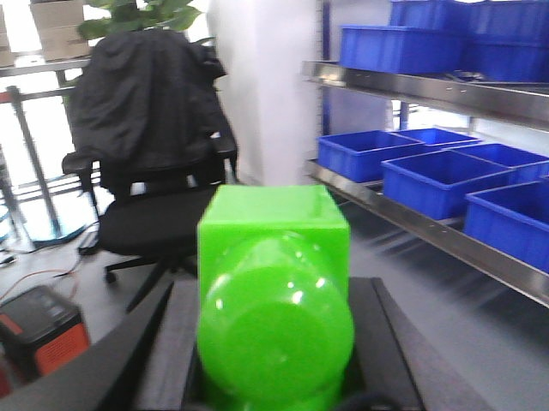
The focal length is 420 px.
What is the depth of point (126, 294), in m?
1.972
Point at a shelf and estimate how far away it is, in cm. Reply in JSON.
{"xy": [412, 224], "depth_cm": 173.9}
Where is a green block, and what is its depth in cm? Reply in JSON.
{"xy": [273, 248], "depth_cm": 8.6}
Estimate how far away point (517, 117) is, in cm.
124.9
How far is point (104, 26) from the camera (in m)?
2.289
